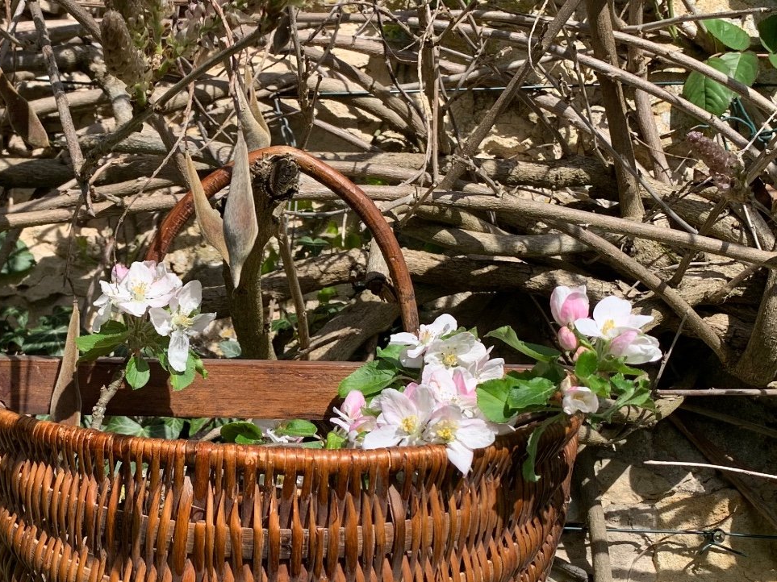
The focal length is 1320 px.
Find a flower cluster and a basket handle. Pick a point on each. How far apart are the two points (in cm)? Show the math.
Flower cluster: pixel (486, 393), depth ≈ 73.4 cm
Basket handle: pixel (336, 188), depth ≈ 84.1 cm
Offset across the image ≈ 15.4 cm
Depth offset = 84.1 - 73.4 = 10.7 cm
Distance = √(offset across the image² + depth offset²) = √(15.4² + 10.7²) = 18.8 cm
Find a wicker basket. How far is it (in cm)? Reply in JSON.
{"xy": [257, 546], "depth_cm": 68.7}
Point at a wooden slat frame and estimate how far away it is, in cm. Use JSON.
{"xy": [165, 401], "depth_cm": 87.8}
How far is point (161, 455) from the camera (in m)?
0.693
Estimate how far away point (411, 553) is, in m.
0.703
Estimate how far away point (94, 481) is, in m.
0.711
